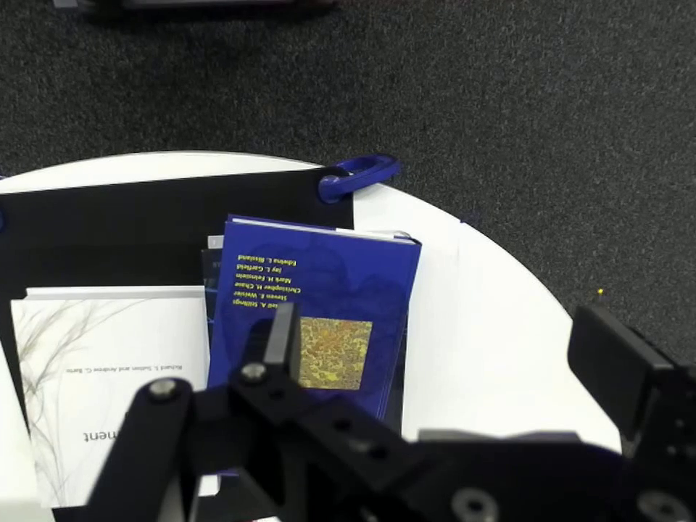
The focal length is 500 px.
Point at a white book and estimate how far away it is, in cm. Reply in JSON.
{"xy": [106, 339], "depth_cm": 48.6}
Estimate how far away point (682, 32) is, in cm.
130.3
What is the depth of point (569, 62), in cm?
127.2
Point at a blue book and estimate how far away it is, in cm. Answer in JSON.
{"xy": [335, 270], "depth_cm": 45.8}
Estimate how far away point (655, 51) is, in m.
1.304
